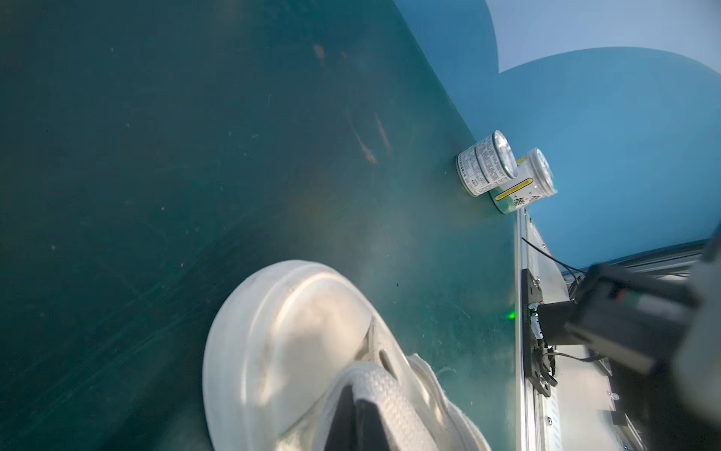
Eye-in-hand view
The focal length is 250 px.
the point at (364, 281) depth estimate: 200 mm
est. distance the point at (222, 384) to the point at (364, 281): 115 mm
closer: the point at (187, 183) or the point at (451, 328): the point at (187, 183)
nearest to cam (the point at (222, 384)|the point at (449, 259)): the point at (222, 384)
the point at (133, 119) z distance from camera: 128 mm
